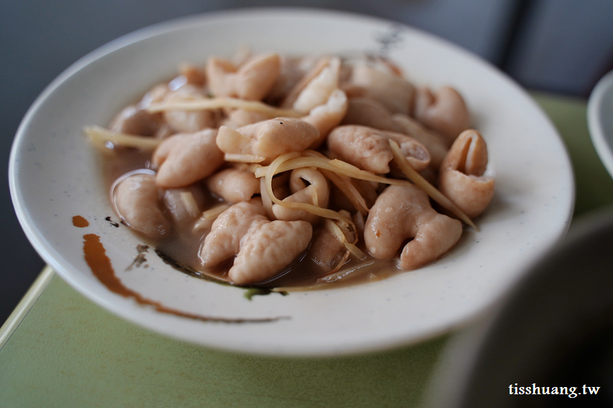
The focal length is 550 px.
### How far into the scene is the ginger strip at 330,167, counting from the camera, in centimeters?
19.1 cm

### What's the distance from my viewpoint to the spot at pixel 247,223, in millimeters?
183 mm

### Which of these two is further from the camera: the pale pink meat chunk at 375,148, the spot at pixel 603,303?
The pale pink meat chunk at 375,148

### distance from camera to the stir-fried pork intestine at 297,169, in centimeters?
19.2 cm

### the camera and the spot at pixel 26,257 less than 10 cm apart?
No

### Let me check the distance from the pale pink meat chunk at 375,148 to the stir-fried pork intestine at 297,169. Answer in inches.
1.1 in

